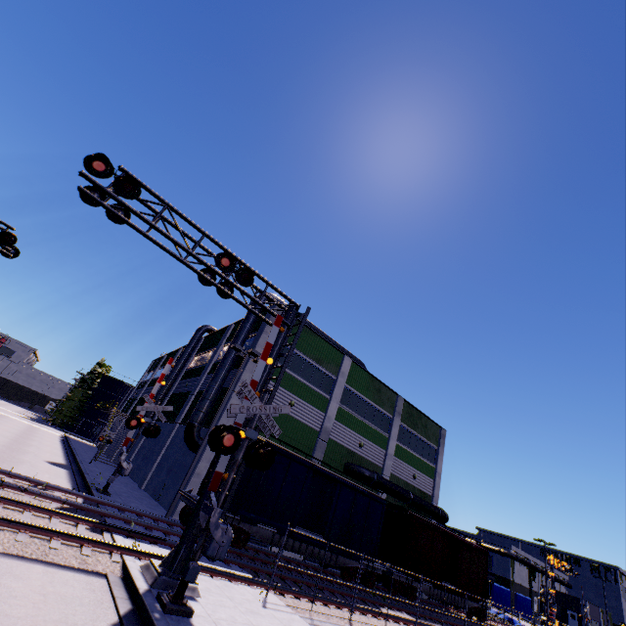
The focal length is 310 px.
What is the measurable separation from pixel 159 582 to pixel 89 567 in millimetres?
1844

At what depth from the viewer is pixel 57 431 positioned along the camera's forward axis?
166 feet

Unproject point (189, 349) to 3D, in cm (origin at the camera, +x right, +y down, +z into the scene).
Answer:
(-1335, 396, 3378)

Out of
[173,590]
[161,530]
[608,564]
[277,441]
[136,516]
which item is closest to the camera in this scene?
[173,590]

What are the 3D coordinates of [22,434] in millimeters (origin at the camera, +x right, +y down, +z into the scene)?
(-26743, 11192, 28766)

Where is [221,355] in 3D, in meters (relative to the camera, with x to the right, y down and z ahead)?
(-8.30, 3.86, 28.42)

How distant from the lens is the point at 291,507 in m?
16.2

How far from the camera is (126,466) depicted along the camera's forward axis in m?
16.6

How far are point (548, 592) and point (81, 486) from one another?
5710 cm

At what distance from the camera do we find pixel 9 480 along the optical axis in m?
11.9

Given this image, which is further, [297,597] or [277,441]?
[277,441]

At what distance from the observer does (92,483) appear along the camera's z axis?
16.7 m

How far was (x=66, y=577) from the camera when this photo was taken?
7.01 m

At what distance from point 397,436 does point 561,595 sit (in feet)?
235

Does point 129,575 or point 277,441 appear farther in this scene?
point 277,441

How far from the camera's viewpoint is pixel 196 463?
18.6m

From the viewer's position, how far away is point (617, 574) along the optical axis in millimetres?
70750

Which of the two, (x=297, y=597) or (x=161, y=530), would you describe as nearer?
(x=297, y=597)

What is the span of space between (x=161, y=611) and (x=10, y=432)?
30.9 metres

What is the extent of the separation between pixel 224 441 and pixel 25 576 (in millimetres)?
4472

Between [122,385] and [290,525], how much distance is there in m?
64.9

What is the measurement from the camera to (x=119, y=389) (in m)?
66.6

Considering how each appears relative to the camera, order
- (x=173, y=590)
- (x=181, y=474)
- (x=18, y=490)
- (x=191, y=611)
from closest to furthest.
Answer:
1. (x=191, y=611)
2. (x=173, y=590)
3. (x=18, y=490)
4. (x=181, y=474)
